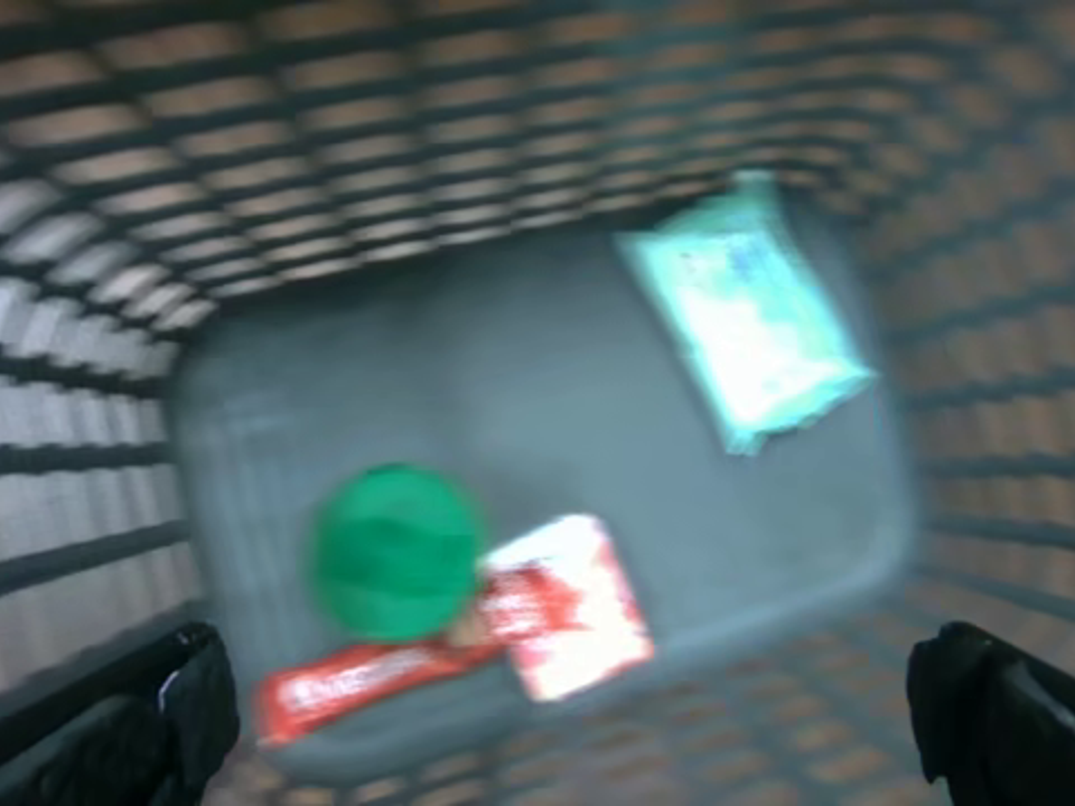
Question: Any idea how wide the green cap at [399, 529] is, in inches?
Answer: 2.3 inches

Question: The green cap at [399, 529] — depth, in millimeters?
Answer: 272 millimeters

